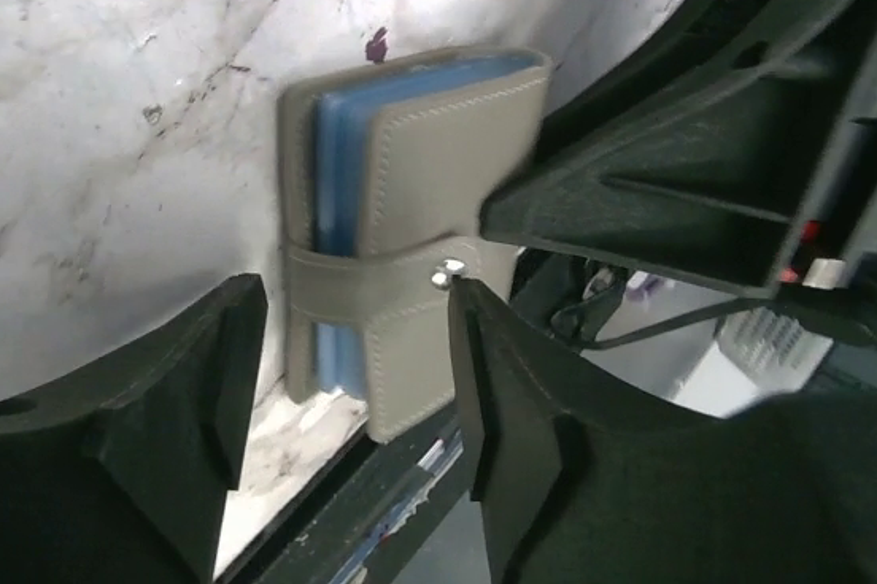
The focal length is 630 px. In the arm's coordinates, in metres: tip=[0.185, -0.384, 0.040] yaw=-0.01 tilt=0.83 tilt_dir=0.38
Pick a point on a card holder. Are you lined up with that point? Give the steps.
Card holder: at (447, 148)
Where the gripper would land if it went straight down: (324, 270)
Offset right in the picture ≈ 0.034 m
Offset up in the picture ≈ 0.025 m
Picture right, in the arm's axes = (cos(yaw), sin(yaw)) = (cos(-0.01), sin(-0.01)) = (1.000, -0.010)
Picture up, in the arm's axes = (-sin(yaw), cos(yaw)) = (0.010, 1.000)
Move = offset right * picture right + offset up * picture up = 0.034 * (1.000, -0.010) + 0.025 * (0.010, 1.000) = (0.034, 0.025) m
Goal = tip + move = (0.185, -0.384) + (0.034, 0.025) = (0.219, -0.359) m
Length of the move = sqrt(0.034^2 + 0.025^2) = 0.042 m
Lined up (within 0.02 m)? 0.042 >= 0.02, so no
